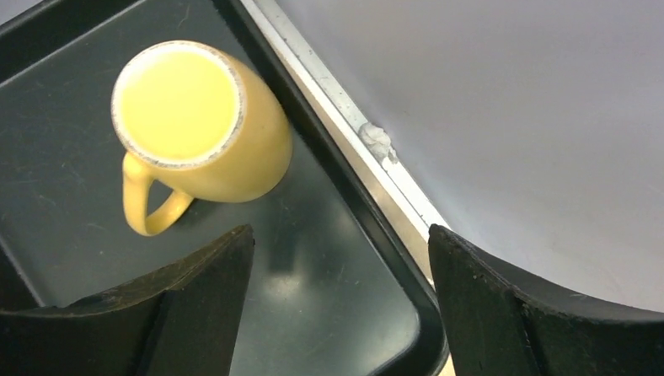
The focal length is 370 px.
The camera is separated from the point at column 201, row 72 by 16.1 cm.
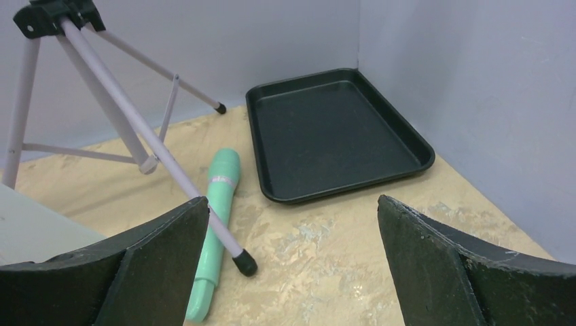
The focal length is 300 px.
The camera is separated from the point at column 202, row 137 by 53.8 cm.
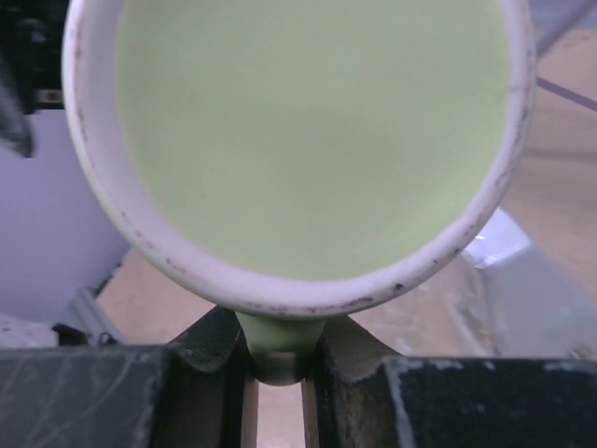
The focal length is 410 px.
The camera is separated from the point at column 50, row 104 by 27.5 cm.
